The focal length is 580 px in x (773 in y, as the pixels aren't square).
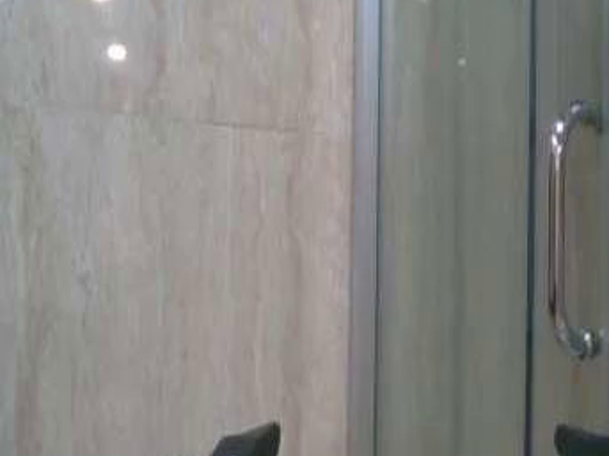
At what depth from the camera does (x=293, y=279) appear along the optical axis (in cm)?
84.0

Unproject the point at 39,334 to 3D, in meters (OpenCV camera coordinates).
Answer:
(-0.325, 0.100, 0.769)

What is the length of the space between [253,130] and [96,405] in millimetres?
339

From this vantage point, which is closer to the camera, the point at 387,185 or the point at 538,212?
the point at 538,212

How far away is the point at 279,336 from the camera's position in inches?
32.87

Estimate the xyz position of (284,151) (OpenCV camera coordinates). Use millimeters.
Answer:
(-25, -82, 840)

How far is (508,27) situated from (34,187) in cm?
58.4

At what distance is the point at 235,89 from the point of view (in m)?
0.83

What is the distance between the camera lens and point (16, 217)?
0.77 m

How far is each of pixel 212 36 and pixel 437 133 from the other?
1.072 feet

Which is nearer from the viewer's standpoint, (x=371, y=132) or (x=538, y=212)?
(x=538, y=212)

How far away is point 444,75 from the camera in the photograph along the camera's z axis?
699 millimetres

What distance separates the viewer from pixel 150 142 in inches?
31.46

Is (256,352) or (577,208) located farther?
(256,352)

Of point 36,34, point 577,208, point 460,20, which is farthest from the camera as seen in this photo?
point 36,34

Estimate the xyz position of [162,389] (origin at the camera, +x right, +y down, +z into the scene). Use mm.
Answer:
(-186, 162, 800)

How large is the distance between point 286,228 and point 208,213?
0.11m

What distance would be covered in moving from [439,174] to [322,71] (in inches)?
9.25

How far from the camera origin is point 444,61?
0.70 m

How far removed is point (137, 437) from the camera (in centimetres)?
79.3

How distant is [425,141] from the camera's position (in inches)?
30.06

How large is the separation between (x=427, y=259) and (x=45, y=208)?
48.3 centimetres

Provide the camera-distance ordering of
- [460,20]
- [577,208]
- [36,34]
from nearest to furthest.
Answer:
[577,208], [460,20], [36,34]
